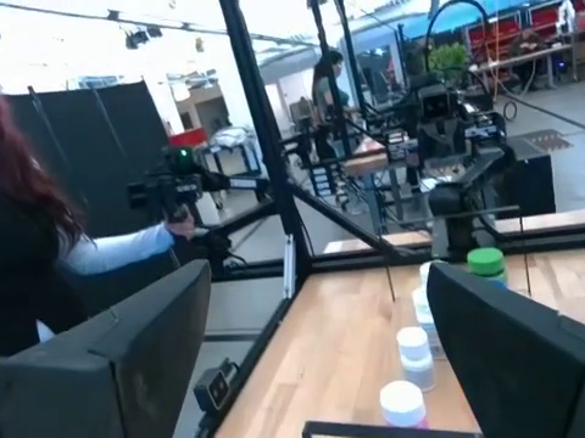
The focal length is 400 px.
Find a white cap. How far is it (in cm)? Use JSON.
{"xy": [402, 405], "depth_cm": 35.7}
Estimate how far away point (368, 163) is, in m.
1.949
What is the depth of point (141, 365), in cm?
6.6
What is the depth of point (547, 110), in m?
4.270
